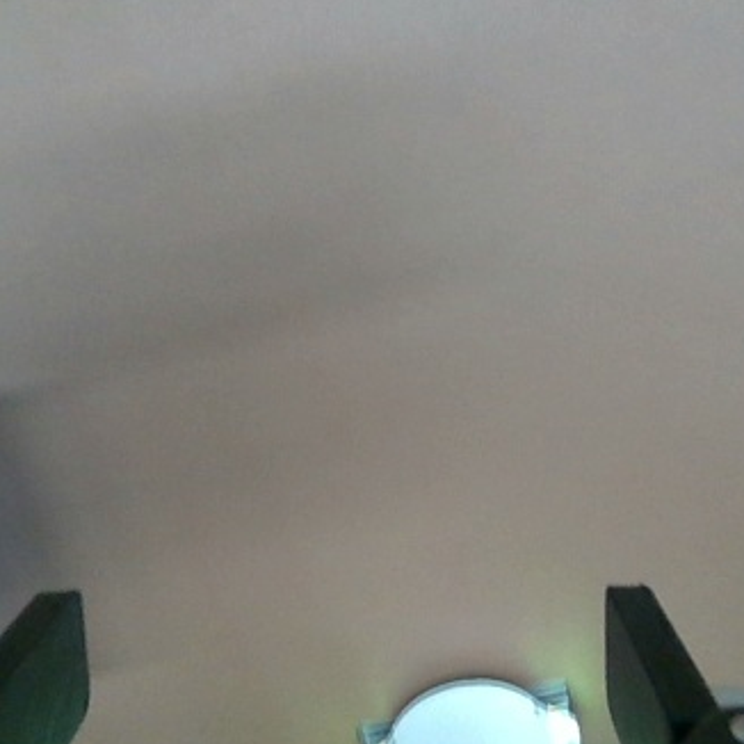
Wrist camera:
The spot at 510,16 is 0 cm above the tabletop.
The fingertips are 46 cm off the tabletop.
